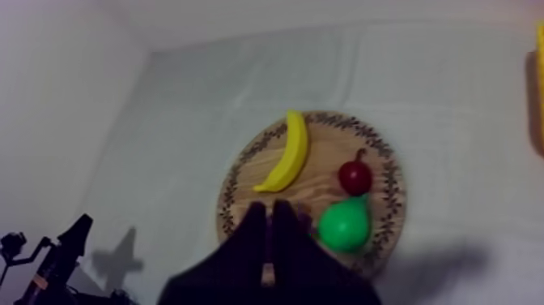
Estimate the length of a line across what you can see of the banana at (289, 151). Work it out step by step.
Physical size ≈ 12.5 cm
Edges: (271, 191), (304, 120)
Size in pixels = √((304 - 271)² + (191 - 120)²) = 78 px
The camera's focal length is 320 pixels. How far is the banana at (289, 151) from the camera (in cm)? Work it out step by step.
Distance from the camera = focal length · physical size / size in pixels = 320 · 12.5 / 78 = 51.3 cm
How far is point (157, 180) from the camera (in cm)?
65.5
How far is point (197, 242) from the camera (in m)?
0.534
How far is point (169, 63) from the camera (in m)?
0.864
